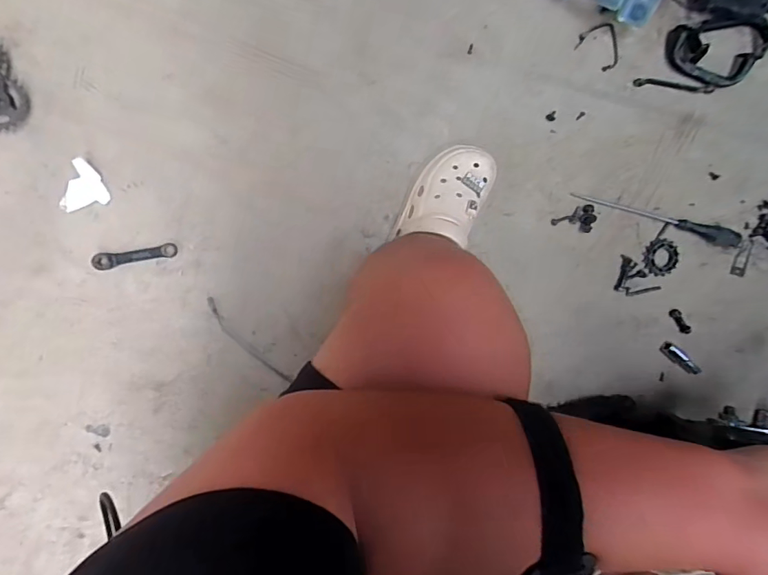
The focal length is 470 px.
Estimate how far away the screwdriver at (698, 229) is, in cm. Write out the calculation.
Edge pixels: (572, 193), (740, 243)
Actual size parallel to the image plane ≈ 30.1 cm
Apparent size = √((740 − 572)² + (243 − 193)²) = 175 px
Distance = focal length × actual size ÷ apparent size = 470 × 30.1 ÷ 175 = 80.8 cm
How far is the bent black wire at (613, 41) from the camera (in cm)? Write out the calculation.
Edge pixels: (604, 22), (604, 72)
Actual size parallel to the image plane ≈ 8.3 cm
Apparent size = 72 − 22 = 50 px
Distance = focal length × actual size ÷ apparent size = 470 × 8.3 ÷ 50 = 78.0 cm
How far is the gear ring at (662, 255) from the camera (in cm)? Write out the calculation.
Edge pixels: (660, 238), (660, 276)
Actual size parallel to the image plane ≈ 6.8 cm
Apparent size = 276 − 238 = 38 px
Distance = focal length × actual size ÷ apparent size = 470 × 6.8 ÷ 38 = 84.1 cm
